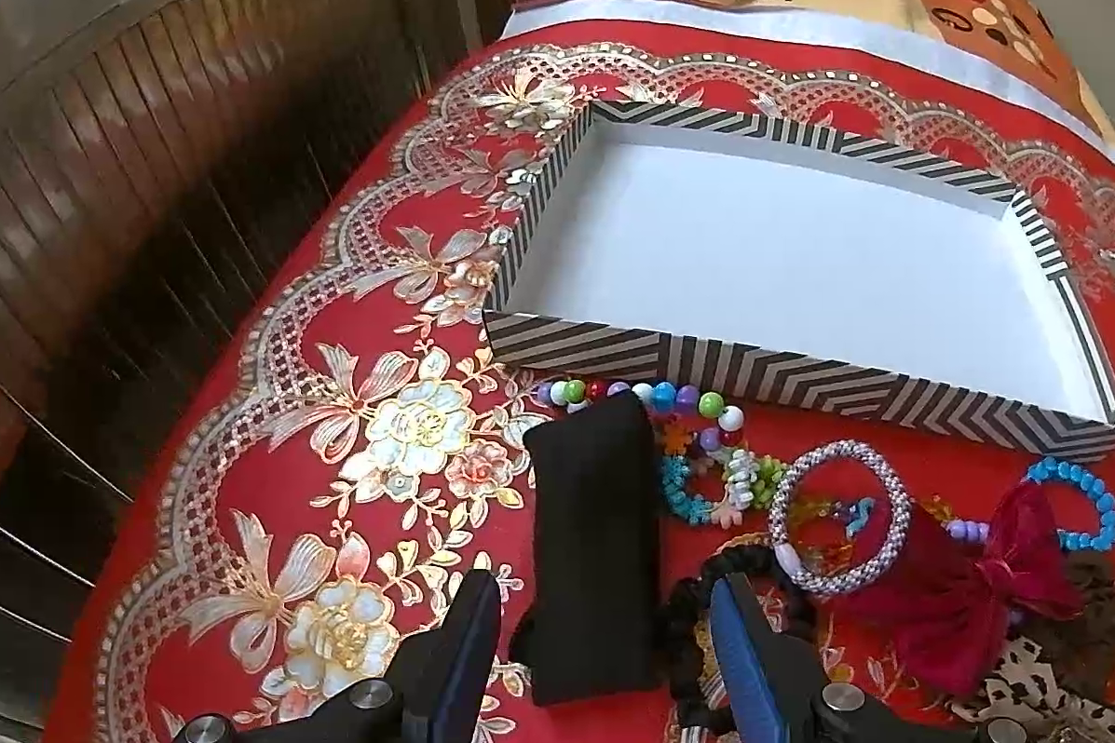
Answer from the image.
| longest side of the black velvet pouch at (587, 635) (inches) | 3.9 |
